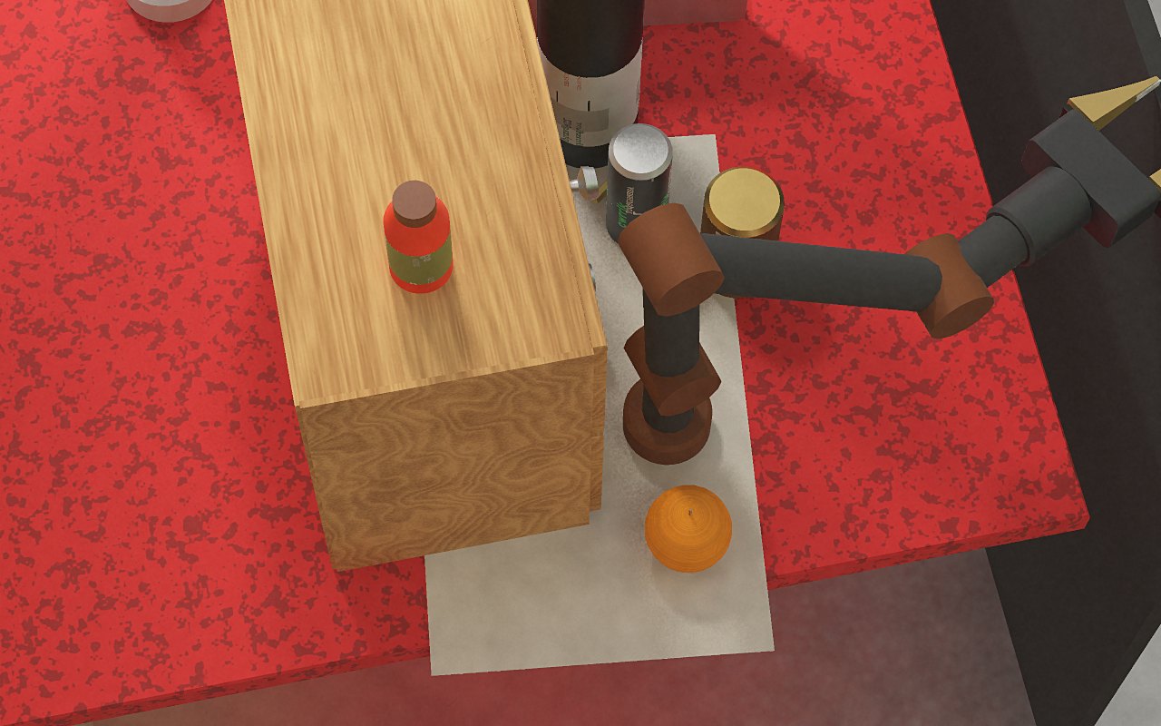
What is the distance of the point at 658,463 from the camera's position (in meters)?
2.15

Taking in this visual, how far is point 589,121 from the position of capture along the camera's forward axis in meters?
2.20

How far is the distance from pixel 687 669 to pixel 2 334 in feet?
3.37

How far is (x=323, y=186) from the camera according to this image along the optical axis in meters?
1.89

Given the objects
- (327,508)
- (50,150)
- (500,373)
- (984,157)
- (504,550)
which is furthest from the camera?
(984,157)

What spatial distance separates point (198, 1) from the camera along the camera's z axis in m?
2.32

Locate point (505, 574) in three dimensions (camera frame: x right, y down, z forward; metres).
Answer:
(-0.061, 0.173, 2.116)

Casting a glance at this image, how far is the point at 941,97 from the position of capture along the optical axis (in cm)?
230.6

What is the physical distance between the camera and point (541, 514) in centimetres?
209.1

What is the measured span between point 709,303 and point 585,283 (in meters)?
0.37

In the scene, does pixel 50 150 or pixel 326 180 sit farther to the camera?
pixel 50 150

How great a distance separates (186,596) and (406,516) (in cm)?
20.8

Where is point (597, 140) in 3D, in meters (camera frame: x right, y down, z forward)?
(0.014, -0.191, 2.227)

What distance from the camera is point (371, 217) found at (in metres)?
1.88

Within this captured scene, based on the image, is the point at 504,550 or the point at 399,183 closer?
the point at 399,183

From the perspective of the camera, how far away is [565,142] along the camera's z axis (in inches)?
88.19

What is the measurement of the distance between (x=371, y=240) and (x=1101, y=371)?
0.84 metres

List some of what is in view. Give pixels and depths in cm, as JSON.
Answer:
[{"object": "can", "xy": [637, 174], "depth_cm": 211.9}]
